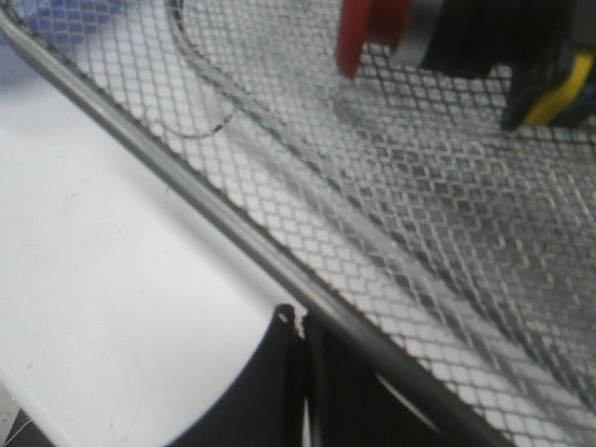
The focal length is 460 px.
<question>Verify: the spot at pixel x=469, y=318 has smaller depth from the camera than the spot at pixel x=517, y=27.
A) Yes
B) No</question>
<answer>B) No</answer>
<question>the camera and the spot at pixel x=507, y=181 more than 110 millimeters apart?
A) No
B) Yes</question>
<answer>B) Yes</answer>
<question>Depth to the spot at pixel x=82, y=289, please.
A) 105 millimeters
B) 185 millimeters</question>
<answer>B) 185 millimeters</answer>
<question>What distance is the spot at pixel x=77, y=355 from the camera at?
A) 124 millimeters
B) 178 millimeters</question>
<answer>B) 178 millimeters</answer>
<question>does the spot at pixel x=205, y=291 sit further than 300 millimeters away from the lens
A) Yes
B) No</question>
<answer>B) No</answer>
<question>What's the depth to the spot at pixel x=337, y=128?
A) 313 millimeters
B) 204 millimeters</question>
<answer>B) 204 millimeters</answer>
